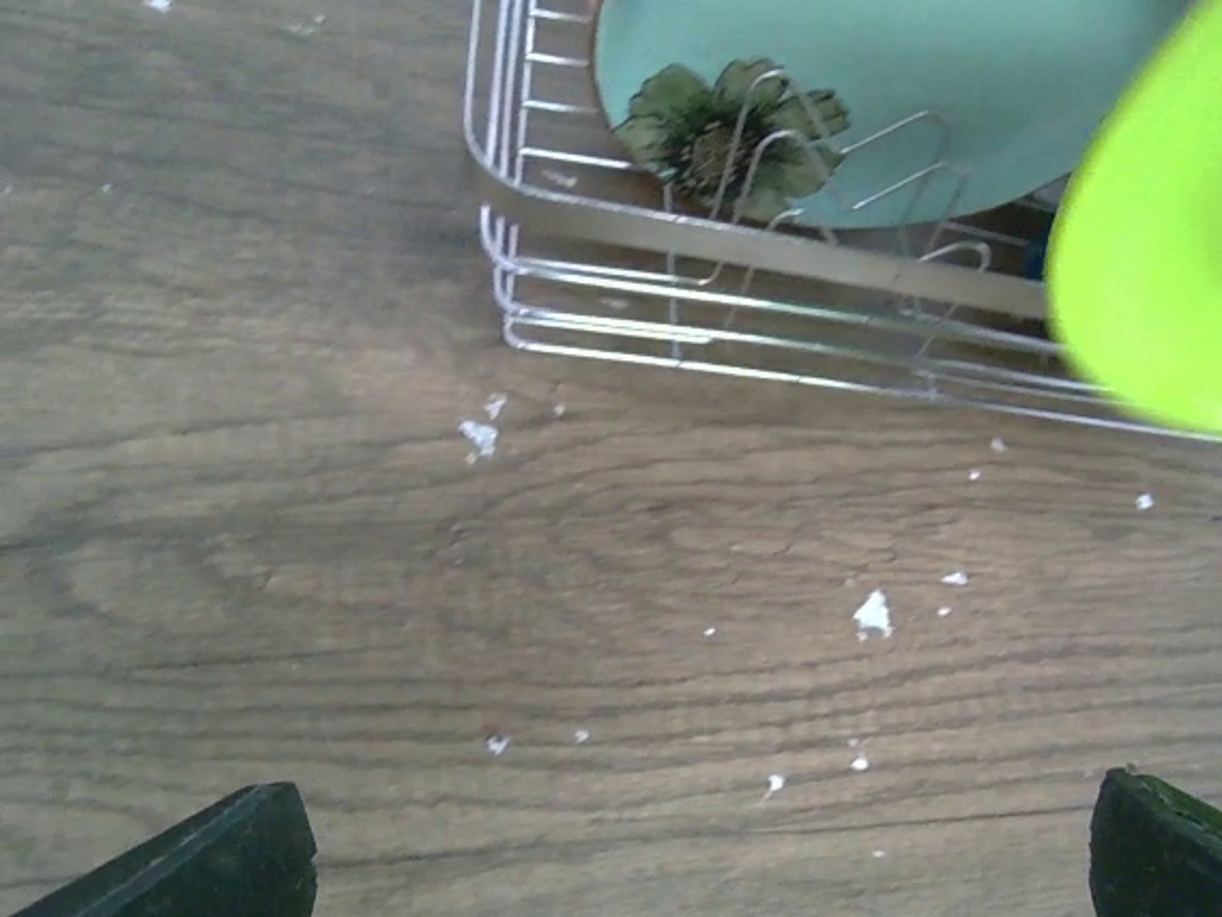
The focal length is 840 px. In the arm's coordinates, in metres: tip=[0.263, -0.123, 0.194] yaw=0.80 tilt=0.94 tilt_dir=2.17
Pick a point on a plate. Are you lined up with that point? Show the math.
Plate: at (1023, 76)
Going straight down, the gripper lands at: (539, 908)
Offset right in the image ≈ 0.143 m
Offset up in the image ≈ 0.277 m
Image right, in the arm's axes = (cos(yaw), sin(yaw)) = (cos(0.80), sin(0.80)) = (0.697, 0.717)
Image up, in the arm's axes = (-sin(yaw), cos(yaw)) = (-0.717, 0.697)
Move = offset right × image right + offset up × image up = 0.143 × (0.697, 0.717) + 0.277 × (-0.717, 0.697) = (-0.099, 0.296) m
New position = tip + move = (0.263, -0.123) + (-0.099, 0.296) = (0.164, 0.173) m
Length of the move = √((-0.099)² + 0.296²) = 0.312 m
Lined up (within 0.02 m)? 0.312 ≥ 0.02, so no
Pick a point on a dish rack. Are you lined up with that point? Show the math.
Dish rack: at (827, 312)
Going straight down, the gripper lands at: (539, 908)
Offset right in the image ≈ 0.107 m
Offset up in the image ≈ 0.245 m
Image right, in the arm's axes = (cos(yaw), sin(yaw)) = (cos(0.80), sin(0.80)) = (0.697, 0.717)
Image up, in the arm's axes = (-sin(yaw), cos(yaw)) = (-0.717, 0.697)
Move = offset right × image right + offset up × image up = 0.107 × (0.697, 0.717) + 0.245 × (-0.717, 0.697) = (-0.101, 0.247) m
New position = tip + move = (0.263, -0.123) + (-0.101, 0.247) = (0.162, 0.124) m
Length of the move = √((-0.101)² + 0.247²) = 0.267 m
Lined up (within 0.02 m)? 0.267 ≥ 0.02, so no
